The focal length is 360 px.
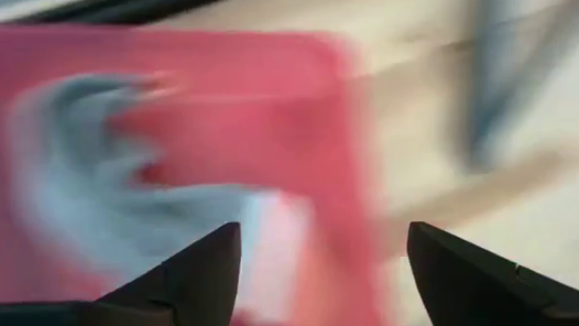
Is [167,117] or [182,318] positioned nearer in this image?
[182,318]

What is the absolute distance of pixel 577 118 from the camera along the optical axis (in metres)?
0.27

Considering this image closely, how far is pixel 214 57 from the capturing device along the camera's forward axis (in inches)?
10.13

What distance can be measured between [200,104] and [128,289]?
0.645 feet

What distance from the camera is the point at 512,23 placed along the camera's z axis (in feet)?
0.94

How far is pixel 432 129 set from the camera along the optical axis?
26.2cm

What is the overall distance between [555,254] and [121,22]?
0.35m

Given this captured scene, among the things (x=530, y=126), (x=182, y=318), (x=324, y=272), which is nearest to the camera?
(x=182, y=318)

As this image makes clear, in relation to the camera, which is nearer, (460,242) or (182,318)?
(182,318)

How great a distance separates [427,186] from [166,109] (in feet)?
0.62

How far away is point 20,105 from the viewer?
0.23 m

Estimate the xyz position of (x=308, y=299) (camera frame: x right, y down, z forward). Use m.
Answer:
(0.013, 0.089, 0.228)

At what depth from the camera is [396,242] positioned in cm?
24.2

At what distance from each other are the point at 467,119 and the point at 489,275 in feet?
0.74

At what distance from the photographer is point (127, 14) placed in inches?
9.94

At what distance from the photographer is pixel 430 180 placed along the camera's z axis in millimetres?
254

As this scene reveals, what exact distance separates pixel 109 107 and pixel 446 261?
8.89 inches

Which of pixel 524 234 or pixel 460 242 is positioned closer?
pixel 460 242

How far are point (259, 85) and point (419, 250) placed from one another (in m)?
0.19

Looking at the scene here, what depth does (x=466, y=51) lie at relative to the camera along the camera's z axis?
0.915ft

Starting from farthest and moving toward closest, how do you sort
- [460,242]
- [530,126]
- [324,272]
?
[530,126] → [324,272] → [460,242]

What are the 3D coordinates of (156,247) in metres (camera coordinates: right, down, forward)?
(-0.082, 0.052, 0.221)

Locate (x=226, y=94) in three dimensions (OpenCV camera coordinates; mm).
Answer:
(-44, -48, 253)
